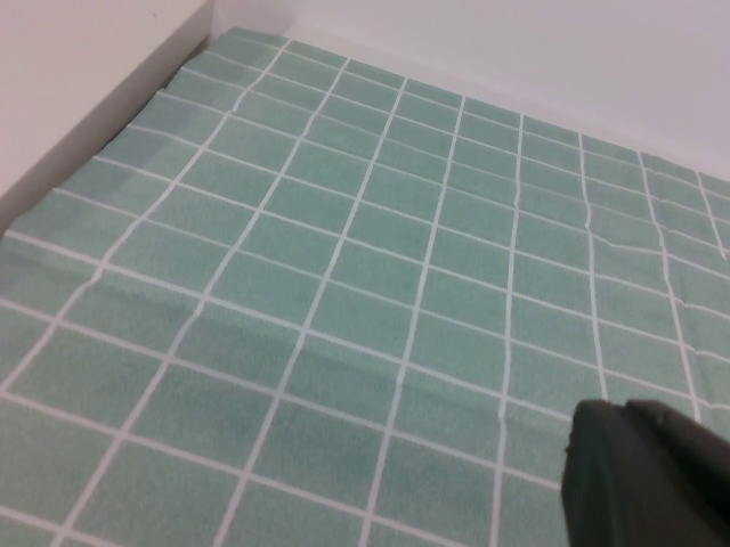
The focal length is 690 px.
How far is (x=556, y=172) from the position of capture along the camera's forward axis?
1.561 feet

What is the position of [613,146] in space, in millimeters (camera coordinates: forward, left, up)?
(527, -194, 103)

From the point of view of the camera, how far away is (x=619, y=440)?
0.315 ft

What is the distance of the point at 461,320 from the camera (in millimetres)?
336

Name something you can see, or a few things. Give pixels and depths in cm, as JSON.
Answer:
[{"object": "white ledge", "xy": [92, 92], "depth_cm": 38.8}]

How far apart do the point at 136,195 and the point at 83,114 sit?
0.057m

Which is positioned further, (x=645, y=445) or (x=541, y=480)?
(x=541, y=480)

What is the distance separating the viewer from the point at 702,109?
529 mm

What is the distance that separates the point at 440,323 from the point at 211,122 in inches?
7.94

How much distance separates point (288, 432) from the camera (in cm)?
26.5

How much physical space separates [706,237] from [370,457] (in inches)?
11.96

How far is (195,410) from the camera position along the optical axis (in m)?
0.264

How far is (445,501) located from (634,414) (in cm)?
16.1

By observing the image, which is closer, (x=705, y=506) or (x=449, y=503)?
(x=705, y=506)

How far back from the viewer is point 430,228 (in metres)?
0.392

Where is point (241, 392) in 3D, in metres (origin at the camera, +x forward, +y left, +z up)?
(0.276, 0.046, -0.044)

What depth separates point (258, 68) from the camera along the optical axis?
499 mm

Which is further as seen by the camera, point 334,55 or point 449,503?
point 334,55
